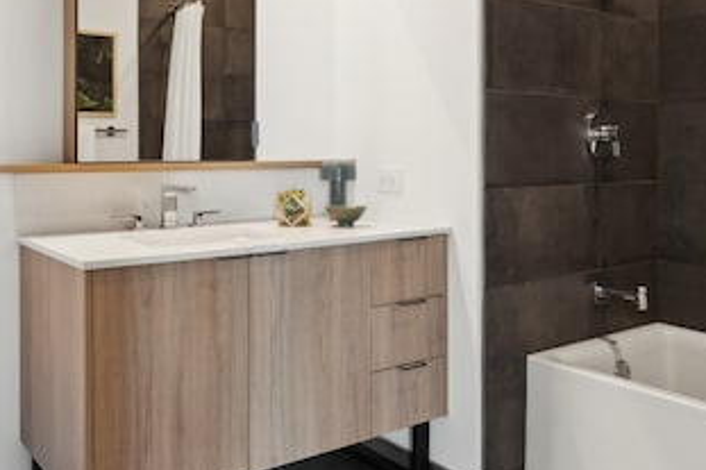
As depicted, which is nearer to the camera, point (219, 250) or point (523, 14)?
point (219, 250)

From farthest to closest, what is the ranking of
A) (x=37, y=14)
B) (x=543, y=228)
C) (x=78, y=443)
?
(x=543, y=228) → (x=37, y=14) → (x=78, y=443)

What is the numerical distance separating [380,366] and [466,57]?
3.36 feet

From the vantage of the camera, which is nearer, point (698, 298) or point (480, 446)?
point (480, 446)

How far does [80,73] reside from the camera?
2.23 metres

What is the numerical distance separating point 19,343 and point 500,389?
1.54m

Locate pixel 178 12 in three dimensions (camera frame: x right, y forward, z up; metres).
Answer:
(-0.61, 2.44, 0.77)

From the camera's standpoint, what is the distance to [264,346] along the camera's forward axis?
209 cm

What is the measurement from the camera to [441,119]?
8.14ft

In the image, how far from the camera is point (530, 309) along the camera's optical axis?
2.57m

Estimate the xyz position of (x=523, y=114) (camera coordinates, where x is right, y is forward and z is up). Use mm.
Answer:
(557, 2473, 406)

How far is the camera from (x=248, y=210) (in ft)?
8.91

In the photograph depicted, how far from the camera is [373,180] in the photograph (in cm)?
278

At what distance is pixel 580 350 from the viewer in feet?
8.80

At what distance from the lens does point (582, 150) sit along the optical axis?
2.69 meters

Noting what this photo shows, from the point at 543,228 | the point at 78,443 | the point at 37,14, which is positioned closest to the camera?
the point at 78,443

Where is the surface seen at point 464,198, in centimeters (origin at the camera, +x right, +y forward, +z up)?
(36, 244, 13)

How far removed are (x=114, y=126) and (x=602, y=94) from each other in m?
1.75

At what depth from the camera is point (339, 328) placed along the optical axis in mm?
2254

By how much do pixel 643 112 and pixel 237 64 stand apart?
5.22 feet

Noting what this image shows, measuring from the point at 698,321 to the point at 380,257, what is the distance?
142 cm

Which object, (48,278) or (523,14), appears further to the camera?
(523,14)

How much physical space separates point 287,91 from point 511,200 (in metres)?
0.96
